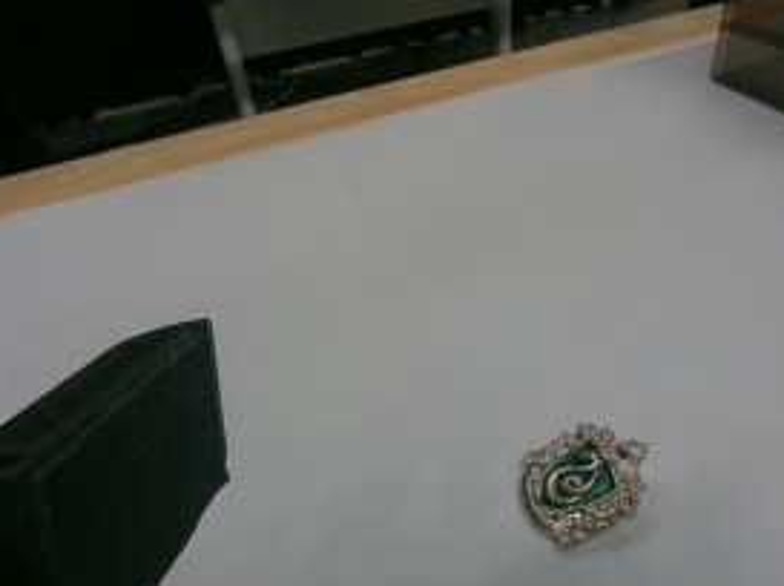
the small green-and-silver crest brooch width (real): 4.0 cm
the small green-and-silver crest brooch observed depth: 19.0 cm
